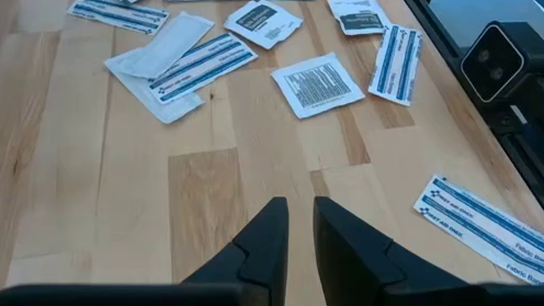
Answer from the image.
1. Lateral offset, tool tip to the thin white packet located at <261, 22>?
Left: 1.9 cm
2. If the end effector travels 60 cm straight along where it's pointed, does it stop short of the thin white packet located at <261, 22>? True or false?
False
